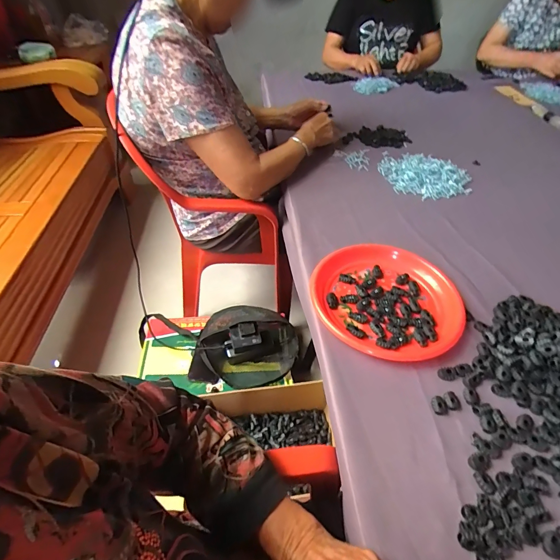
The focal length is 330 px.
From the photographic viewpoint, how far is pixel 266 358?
0.991 metres

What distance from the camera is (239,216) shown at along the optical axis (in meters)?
0.866

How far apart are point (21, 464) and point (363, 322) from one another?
425mm

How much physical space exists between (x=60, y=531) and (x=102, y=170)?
172.2 cm

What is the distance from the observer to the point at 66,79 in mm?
1612

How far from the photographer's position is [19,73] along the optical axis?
1514 mm

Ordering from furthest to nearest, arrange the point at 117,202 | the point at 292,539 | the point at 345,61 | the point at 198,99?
the point at 117,202 → the point at 345,61 → the point at 198,99 → the point at 292,539

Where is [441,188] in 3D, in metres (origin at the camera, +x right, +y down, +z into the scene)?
(0.374, -0.211, 0.776)

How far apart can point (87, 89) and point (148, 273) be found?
94.5 centimetres

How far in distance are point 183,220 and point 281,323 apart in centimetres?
41.3

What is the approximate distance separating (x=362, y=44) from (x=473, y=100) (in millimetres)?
552

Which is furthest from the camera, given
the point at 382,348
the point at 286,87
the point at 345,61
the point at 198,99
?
the point at 345,61

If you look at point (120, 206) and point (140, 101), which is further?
point (120, 206)

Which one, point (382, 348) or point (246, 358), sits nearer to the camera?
point (382, 348)

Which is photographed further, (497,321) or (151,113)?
(151,113)

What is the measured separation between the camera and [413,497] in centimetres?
35.7

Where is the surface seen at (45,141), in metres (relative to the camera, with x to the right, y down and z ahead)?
(-1.159, -0.683, 1.654)

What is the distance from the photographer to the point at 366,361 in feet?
1.522

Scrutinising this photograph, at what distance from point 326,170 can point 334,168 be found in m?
0.026

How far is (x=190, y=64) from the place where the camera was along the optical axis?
0.632 m

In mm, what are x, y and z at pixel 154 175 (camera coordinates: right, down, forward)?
(-302, -251, 803)

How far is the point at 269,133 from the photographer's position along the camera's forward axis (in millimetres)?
1062

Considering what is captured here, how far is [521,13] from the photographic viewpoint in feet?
4.672
